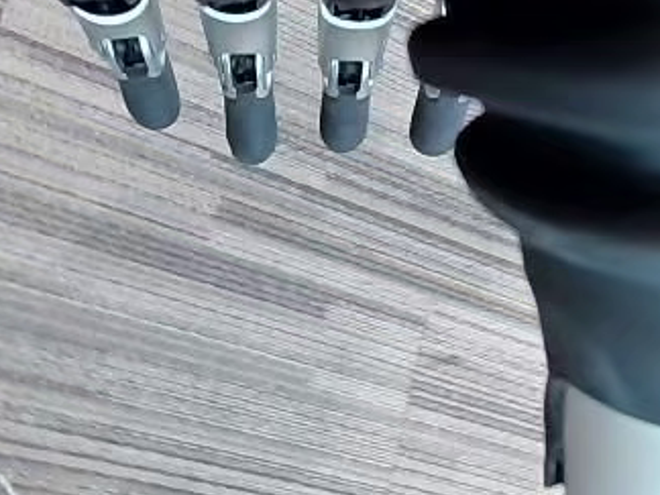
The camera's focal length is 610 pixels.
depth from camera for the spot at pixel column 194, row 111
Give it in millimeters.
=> around 571 millimeters
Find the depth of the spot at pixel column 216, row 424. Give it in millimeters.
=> around 563 millimeters
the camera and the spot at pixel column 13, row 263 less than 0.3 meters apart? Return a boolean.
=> false
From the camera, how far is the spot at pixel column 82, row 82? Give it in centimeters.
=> around 53.5 centimeters
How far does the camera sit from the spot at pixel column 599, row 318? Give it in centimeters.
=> around 7.0 centimeters
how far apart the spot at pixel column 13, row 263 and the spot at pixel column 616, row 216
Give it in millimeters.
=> around 535 millimeters
